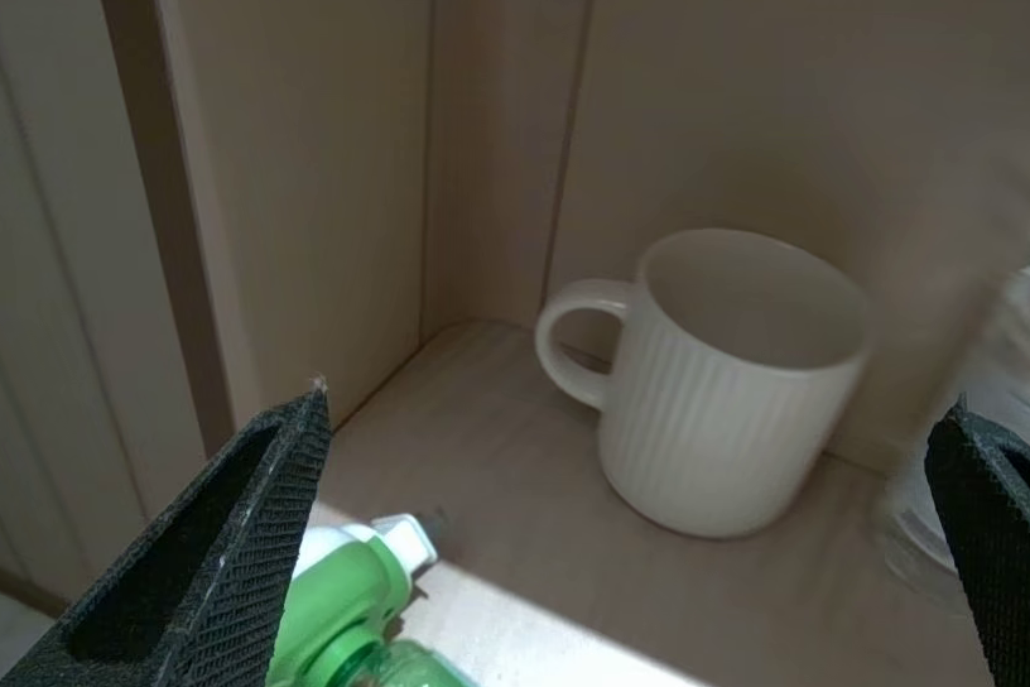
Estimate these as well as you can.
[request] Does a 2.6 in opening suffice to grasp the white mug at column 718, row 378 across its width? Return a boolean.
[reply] False
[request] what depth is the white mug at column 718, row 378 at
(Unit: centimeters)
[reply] Roughly 28.5 cm.
